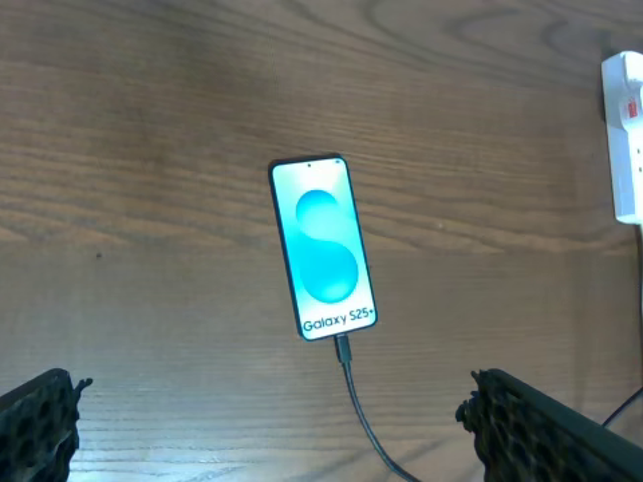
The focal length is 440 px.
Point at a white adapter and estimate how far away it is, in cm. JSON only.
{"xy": [630, 82], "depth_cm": 50.3}
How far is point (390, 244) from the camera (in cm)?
41.7
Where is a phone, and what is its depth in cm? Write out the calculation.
Position in the image: (311, 180)
Opposite edges: (305, 157), (339, 332)
Apparent size = sqrt((339 - 305)^2 + (332 - 157)^2) = 178 px
Actual size ≈ 15.8 cm
Distance from the camera = focal length * actual size / apparent size = 440 * 15.8 / 178 = 39.1 cm
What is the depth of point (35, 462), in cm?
8.4
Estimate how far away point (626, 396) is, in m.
0.482
